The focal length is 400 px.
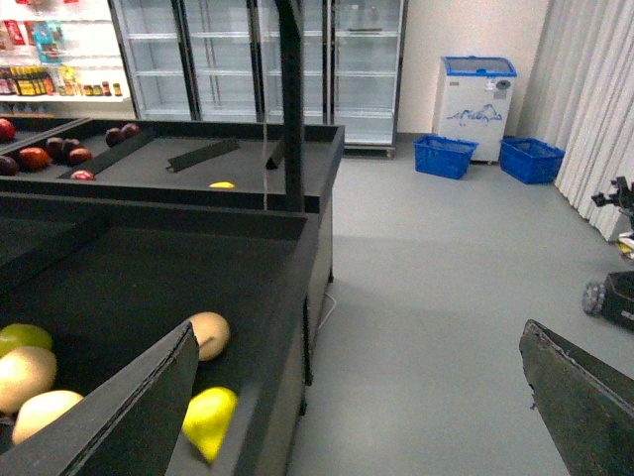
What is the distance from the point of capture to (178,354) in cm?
8.8

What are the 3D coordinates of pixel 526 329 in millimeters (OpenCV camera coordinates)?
(53, 22, 99)

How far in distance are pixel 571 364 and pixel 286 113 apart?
3.045 ft

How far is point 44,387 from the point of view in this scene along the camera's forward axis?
1.812 feet

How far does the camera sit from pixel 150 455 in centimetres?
7.8

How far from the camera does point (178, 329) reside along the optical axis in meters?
0.093

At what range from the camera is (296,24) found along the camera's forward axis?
0.869m

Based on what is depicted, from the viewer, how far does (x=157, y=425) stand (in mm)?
80

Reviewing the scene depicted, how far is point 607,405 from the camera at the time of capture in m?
0.073

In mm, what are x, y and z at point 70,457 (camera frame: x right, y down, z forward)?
(-38, 33, 59)

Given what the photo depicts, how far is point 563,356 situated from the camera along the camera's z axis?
0.083 m

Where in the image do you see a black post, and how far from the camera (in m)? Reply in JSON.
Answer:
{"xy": [289, 99], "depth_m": 0.933}

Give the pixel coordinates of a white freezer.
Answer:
[475, 94]
